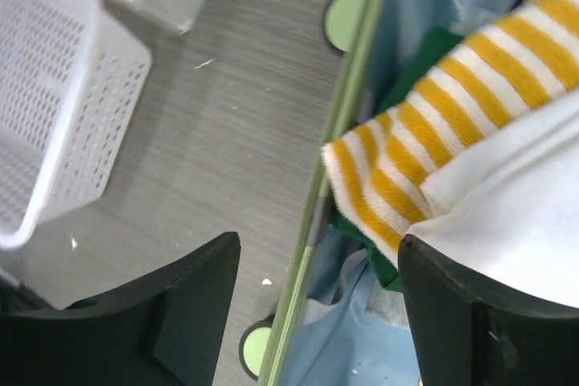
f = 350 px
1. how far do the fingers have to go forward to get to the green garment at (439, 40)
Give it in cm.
13.1 centimeters
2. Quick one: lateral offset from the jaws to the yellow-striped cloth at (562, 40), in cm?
right by 10.7 centimeters
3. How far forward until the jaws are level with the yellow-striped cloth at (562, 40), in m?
0.066 meters
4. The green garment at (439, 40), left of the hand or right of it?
right
